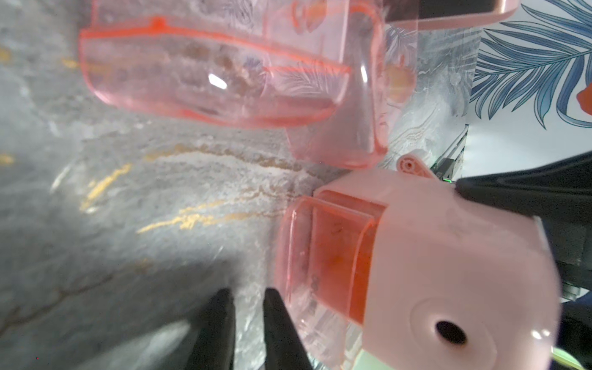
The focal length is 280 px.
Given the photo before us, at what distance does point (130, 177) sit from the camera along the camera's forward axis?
59 mm

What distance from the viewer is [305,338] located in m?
0.135

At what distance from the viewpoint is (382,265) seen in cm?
10.7

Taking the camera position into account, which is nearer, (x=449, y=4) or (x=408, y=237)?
(x=408, y=237)

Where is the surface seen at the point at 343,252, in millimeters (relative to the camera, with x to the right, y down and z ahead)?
(16, 22, 113)

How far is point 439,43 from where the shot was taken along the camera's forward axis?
0.275m

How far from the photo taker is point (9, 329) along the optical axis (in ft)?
0.157

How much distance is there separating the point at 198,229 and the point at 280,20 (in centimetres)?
6.6

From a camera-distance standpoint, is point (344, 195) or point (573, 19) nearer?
point (344, 195)

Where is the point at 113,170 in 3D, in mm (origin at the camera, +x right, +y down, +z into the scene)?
(-39, -3, 55)

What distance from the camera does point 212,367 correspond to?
0.067 m

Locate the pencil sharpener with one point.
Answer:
(454,278)

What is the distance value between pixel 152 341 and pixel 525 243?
0.111 meters

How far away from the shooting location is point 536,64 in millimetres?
535

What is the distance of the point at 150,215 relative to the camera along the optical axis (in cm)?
6.6

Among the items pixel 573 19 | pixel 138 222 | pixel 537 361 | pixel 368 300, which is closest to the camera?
pixel 138 222

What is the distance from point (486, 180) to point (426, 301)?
0.066 m
